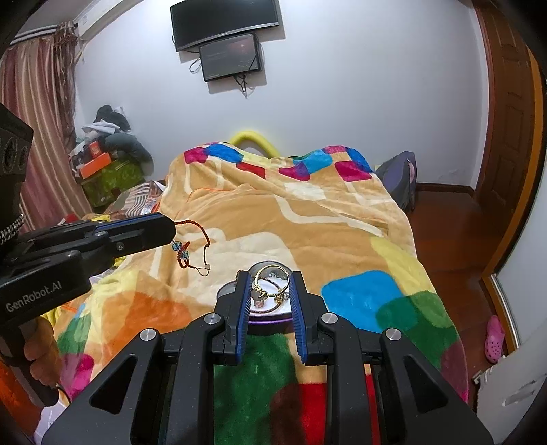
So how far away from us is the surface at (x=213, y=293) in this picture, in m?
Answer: About 0.28 m.
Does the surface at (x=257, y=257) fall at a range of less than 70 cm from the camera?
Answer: yes
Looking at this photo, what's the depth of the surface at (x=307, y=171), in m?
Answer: 0.75 m, roughly.
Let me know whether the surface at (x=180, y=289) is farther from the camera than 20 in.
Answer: no
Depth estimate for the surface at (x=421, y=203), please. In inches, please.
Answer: Estimated at 52 in.
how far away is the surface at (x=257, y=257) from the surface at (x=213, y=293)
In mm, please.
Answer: Just about 90 mm.
